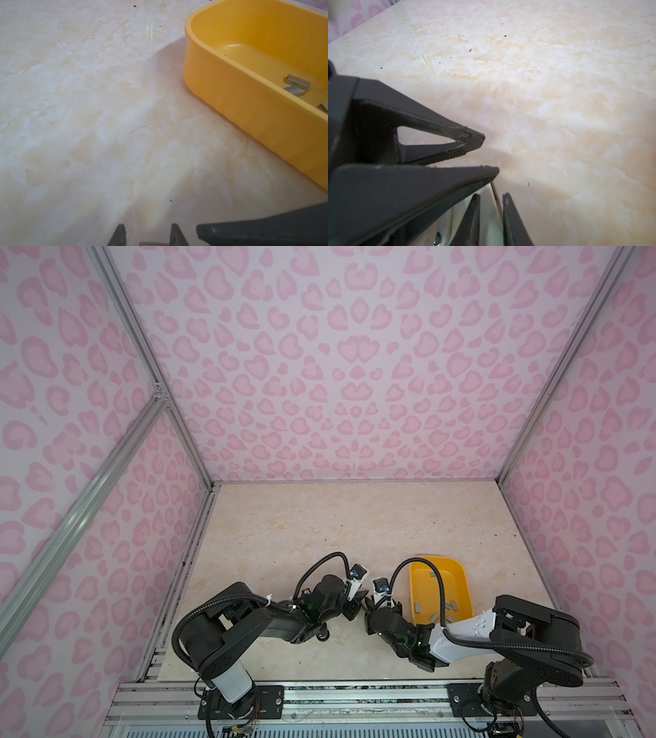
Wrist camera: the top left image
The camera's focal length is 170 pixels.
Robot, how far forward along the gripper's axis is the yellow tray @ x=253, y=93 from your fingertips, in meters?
It's 0.085 meters.
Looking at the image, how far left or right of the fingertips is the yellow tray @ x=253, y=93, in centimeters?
Something like 9.4 centimeters right.
